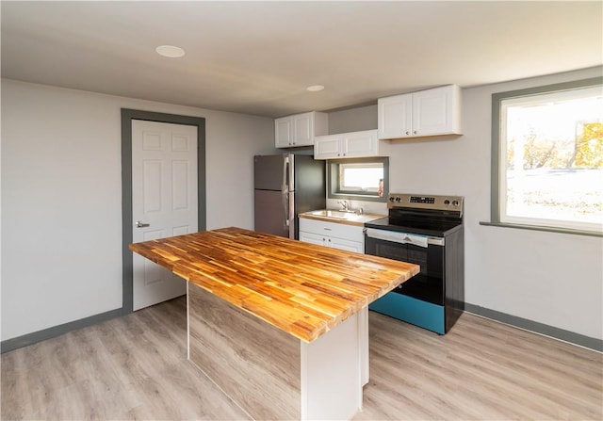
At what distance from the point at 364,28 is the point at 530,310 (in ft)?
9.28

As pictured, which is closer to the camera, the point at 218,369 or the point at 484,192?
the point at 218,369

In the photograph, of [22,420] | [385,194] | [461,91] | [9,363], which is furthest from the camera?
[385,194]

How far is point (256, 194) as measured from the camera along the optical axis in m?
4.50

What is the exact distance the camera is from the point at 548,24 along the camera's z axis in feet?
5.97

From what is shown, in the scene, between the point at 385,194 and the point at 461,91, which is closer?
the point at 461,91

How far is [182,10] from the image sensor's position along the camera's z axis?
1621 mm

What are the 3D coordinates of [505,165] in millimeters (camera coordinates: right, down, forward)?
(1918, -425, 3049)

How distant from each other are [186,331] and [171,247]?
108 cm

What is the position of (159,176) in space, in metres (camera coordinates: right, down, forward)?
(-1.59, -0.38, 3.64)

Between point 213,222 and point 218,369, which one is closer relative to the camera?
point 218,369

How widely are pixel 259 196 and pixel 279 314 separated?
3.26 metres

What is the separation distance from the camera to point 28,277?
2.84m

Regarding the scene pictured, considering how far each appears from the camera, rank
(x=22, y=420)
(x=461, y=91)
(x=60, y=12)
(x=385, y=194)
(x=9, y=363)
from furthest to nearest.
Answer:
(x=385, y=194) > (x=461, y=91) > (x=9, y=363) > (x=22, y=420) > (x=60, y=12)

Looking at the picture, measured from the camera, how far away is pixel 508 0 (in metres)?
1.56

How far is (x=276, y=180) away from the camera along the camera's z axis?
4.19 metres

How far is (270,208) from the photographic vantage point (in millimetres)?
4324

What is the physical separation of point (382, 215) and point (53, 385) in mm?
3403

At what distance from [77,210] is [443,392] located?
135 inches

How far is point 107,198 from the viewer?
10.7ft

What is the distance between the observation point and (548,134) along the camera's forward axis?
284 centimetres

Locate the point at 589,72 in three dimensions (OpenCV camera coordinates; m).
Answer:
(2.28, -1.10, 2.57)

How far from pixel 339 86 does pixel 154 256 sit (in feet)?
7.08
